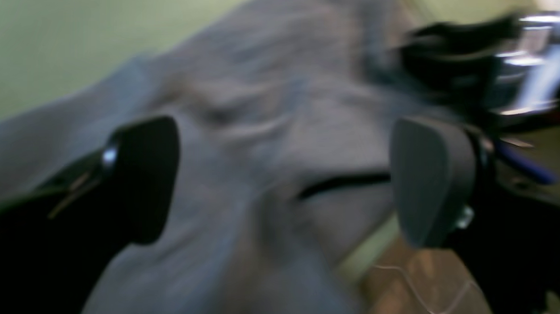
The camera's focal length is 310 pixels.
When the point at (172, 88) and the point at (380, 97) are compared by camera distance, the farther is the point at (380, 97).
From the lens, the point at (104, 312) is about 0.169 m away.
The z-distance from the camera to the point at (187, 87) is 0.212 m.
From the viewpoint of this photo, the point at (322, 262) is 0.203 m away.
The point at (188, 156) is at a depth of 0.200 m.
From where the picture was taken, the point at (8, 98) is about 0.183 m away.
